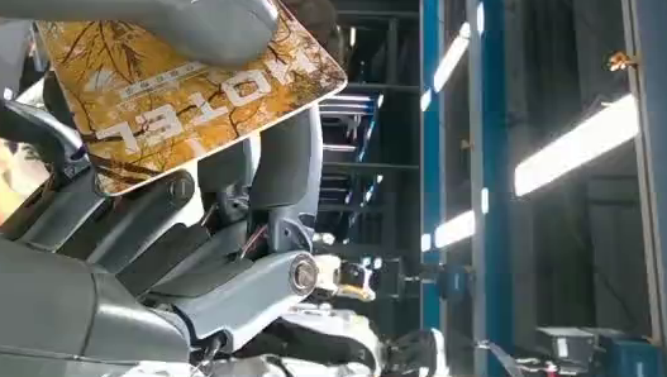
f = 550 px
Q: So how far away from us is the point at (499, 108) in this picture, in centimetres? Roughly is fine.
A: 391 centimetres
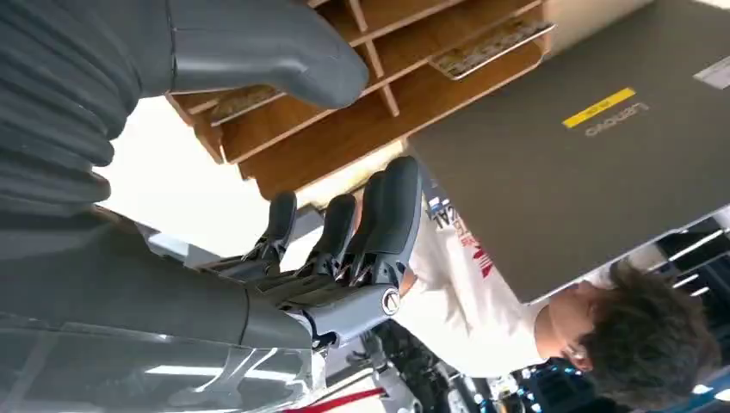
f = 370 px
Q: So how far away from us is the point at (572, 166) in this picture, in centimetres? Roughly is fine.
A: 35 centimetres
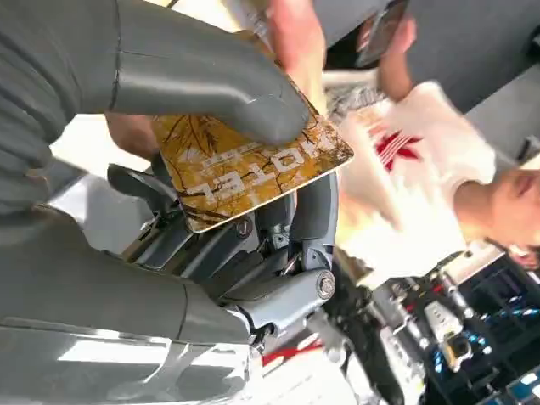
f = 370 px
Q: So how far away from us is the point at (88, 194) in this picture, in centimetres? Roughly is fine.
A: 159 centimetres
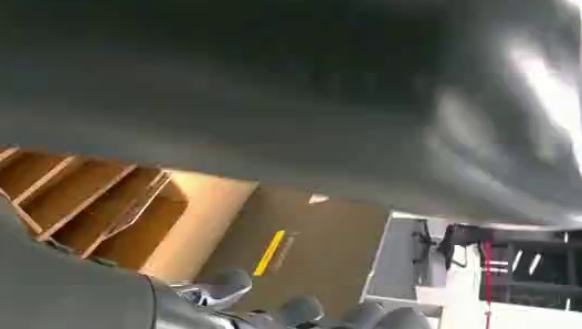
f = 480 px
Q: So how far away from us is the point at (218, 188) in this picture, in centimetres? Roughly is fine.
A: 64 centimetres
